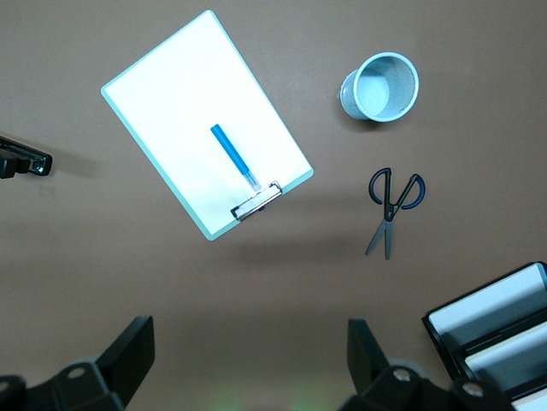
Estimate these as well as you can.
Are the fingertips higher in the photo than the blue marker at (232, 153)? no
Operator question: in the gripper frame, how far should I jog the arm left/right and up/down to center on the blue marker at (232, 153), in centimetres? 5.5cm to the left; 10.2cm up
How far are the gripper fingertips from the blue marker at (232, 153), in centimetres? 41.1cm
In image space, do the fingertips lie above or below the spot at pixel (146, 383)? above
